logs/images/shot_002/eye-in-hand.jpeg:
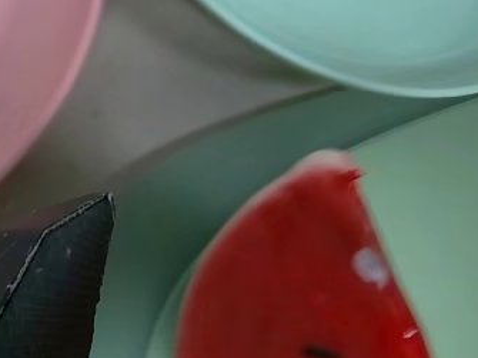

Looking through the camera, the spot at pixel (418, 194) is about 0.181 m away.
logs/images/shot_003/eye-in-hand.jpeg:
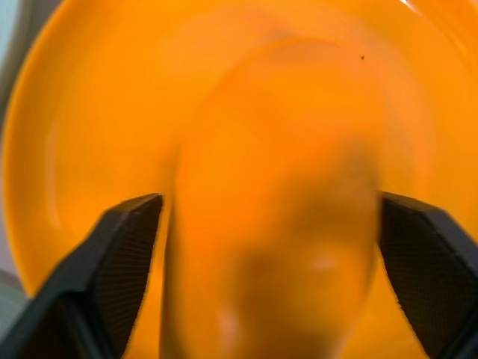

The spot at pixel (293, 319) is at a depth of 0.069 m.
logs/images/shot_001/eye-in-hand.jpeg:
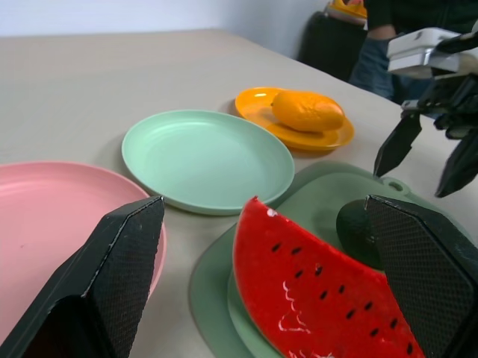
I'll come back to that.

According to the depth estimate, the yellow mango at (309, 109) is 0.421 m from the camera.
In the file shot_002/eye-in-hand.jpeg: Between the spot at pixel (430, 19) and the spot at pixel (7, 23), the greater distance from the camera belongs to the spot at pixel (430, 19).
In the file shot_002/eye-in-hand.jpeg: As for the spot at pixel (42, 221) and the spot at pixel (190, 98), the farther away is the spot at pixel (190, 98).
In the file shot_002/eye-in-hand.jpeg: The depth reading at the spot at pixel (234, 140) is 0.170 m.
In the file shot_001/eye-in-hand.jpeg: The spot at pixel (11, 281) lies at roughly 0.195 m from the camera.
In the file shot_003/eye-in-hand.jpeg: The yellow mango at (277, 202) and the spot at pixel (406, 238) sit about 0.035 m from each other.
